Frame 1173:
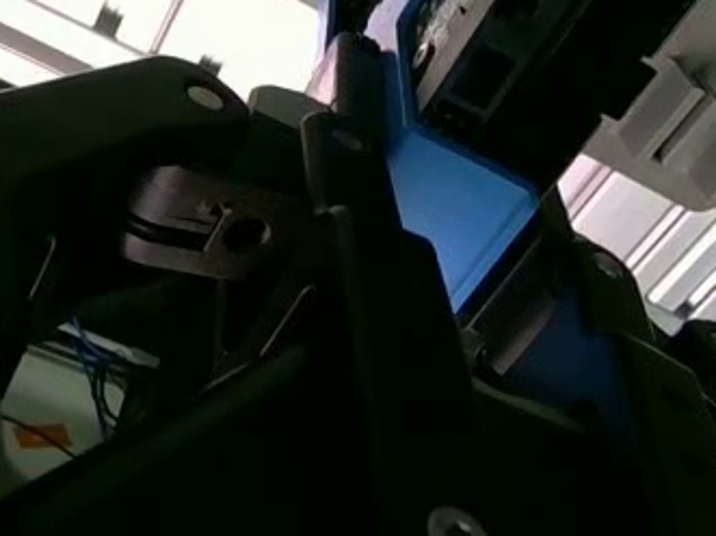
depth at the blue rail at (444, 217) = 13.5 centimetres.
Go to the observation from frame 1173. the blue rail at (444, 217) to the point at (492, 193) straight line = 0.8 centimetres.
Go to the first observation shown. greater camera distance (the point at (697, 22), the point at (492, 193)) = The point at (697, 22).
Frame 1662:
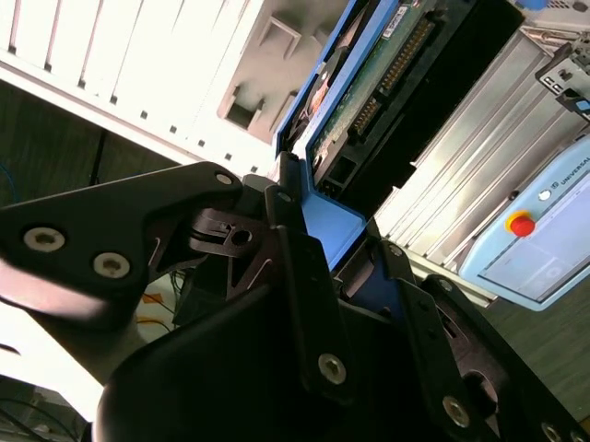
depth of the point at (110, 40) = 42.5 centimetres.
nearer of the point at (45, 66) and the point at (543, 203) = The point at (45, 66).
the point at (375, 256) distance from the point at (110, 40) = 44.6 centimetres.
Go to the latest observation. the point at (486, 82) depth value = 46.0 centimetres.
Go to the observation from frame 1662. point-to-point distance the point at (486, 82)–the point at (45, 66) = 54.7 centimetres.
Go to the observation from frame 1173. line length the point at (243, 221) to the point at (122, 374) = 127.8 centimetres.
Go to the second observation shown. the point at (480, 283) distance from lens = 59.2 centimetres.
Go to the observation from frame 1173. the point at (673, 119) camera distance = 30.2 centimetres.
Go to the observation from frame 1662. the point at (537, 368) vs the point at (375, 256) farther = The point at (537, 368).
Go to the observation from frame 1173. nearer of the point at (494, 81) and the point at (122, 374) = The point at (494, 81).
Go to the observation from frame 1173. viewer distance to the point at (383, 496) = 6.8 centimetres.
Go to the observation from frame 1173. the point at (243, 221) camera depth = 11.3 centimetres.
